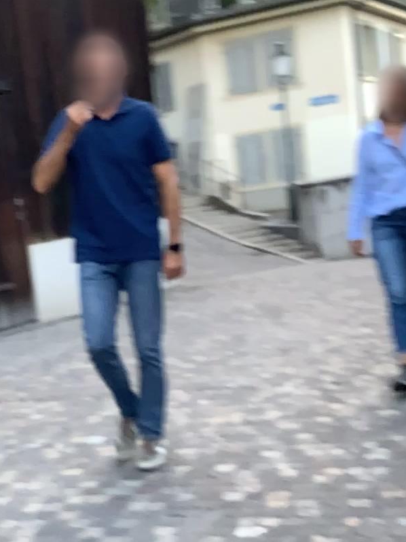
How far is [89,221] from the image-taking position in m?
4.73

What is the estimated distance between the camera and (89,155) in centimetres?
470

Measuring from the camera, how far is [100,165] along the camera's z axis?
4695 mm

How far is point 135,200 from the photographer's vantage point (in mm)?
4668

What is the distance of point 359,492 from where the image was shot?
4157 millimetres
